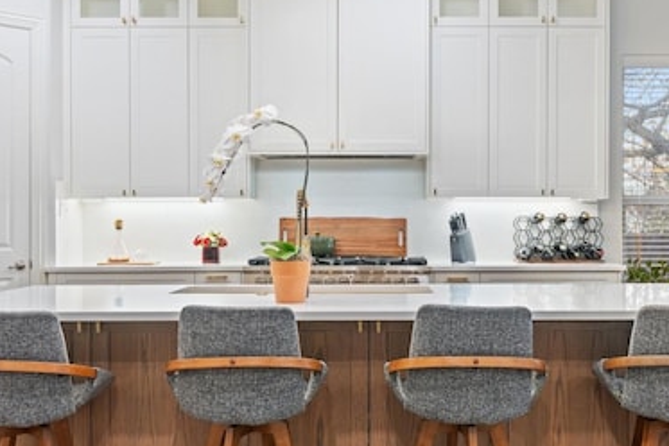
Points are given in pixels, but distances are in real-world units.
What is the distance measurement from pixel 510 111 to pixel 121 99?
2.52 meters

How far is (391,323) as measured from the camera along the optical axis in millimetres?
3012

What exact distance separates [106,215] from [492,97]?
109 inches

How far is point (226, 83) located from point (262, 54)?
297 millimetres

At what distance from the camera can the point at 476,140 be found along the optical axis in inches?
220

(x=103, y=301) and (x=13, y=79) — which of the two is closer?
(x=103, y=301)

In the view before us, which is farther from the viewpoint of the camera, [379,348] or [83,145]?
[83,145]

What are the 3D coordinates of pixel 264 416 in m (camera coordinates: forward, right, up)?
(2.58, -0.21, -0.57)

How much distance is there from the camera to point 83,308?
112 inches

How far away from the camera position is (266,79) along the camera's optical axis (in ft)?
18.3

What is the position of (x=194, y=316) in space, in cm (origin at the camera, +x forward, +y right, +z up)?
(259, -41, -28)

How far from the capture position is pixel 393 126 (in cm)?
557

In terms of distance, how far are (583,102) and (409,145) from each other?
1160 millimetres

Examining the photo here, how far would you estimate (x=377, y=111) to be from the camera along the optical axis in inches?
219

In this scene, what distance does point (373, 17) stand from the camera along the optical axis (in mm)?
5545

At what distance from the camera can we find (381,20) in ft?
18.2

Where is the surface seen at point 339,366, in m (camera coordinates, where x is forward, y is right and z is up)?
(3.02, 0.02, -0.50)

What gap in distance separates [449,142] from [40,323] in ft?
11.5

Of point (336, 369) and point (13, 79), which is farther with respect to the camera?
point (13, 79)

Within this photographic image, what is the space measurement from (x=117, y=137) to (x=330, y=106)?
4.60 ft

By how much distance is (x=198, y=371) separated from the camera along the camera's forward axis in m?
2.58
